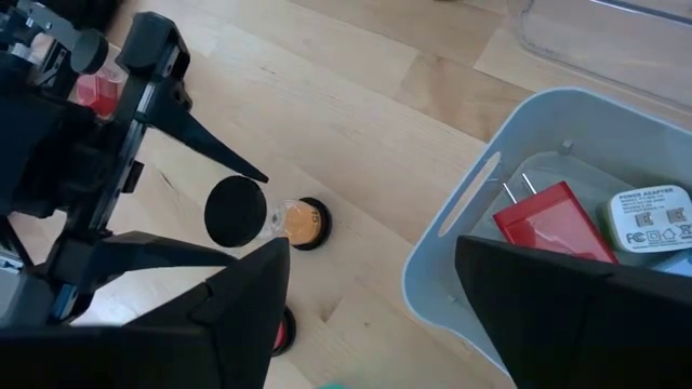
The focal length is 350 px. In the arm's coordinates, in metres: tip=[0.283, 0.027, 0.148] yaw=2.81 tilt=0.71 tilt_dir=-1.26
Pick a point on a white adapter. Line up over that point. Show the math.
White adapter: at (649, 220)
Going straight down, the gripper lands at: (463, 258)
Offset right in the picture ≈ 0.098 m
Offset up in the picture ≈ 0.018 m
Picture right, in the arm's axes = (cos(yaw), sin(yaw)) = (cos(2.81), sin(2.81)) = (-0.946, 0.326)
Picture up, in the arm's axes = (-sin(yaw), cos(yaw)) = (-0.326, -0.946)
Move = offset right * picture right + offset up * picture up = 0.098 * (-0.946, 0.326) + 0.018 * (-0.326, -0.946) = (-0.099, 0.015) m
Target = tip + move = (0.283, 0.027) + (-0.099, 0.015) = (0.184, 0.042) m
Distance to move = sqrt((-0.099)^2 + 0.015^2) = 0.100 m
Lined up before the move (within 0.02 m)? 0.100 >= 0.02, so no
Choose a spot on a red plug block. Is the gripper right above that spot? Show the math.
Red plug block: at (546, 220)
Going straight down, the gripper lands at: (463, 258)
Offset right in the picture ≈ 0.053 m
Offset up in the picture ≈ 0.021 m
Picture right, in the arm's axes = (cos(yaw), sin(yaw)) = (cos(2.81), sin(2.81)) = (-0.946, 0.326)
Picture up, in the arm's axes = (-sin(yaw), cos(yaw)) = (-0.326, -0.946)
Move = offset right * picture right + offset up * picture up = 0.053 * (-0.946, 0.326) + 0.021 * (-0.326, -0.946) = (-0.057, -0.003) m
Target = tip + move = (0.283, 0.027) + (-0.057, -0.003) = (0.226, 0.024) m
Distance to move = sqrt((-0.057)^2 + (-0.003)^2) = 0.057 m
Lined up (within 0.02 m)? 0.057 >= 0.02, so no
